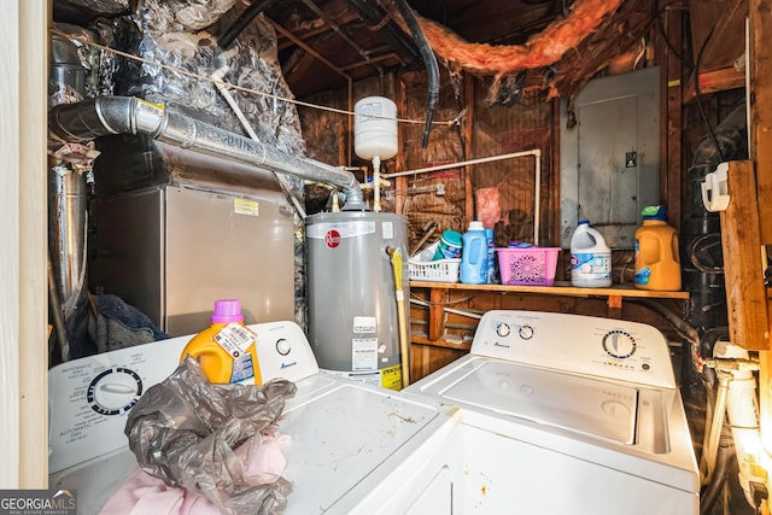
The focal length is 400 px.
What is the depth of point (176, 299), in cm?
132.6
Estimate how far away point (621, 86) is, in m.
1.752
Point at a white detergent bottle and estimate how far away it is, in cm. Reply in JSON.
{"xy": [590, 258], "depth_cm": 157.4}
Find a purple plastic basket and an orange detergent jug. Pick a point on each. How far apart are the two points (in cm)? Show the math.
Purple plastic basket: pixel (528, 265), depth ≈ 170.3 cm
Orange detergent jug: pixel (226, 347), depth ≈ 101.4 cm
Offset in the image plane ≈ 102.7 cm
Depth offset = 170.3 − 101.4 = 68.9 cm
Straight-line distance = √(offset in the image plane² + depth offset²) = √(102.7² + 68.9²) = 123.7 cm
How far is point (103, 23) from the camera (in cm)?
139.3
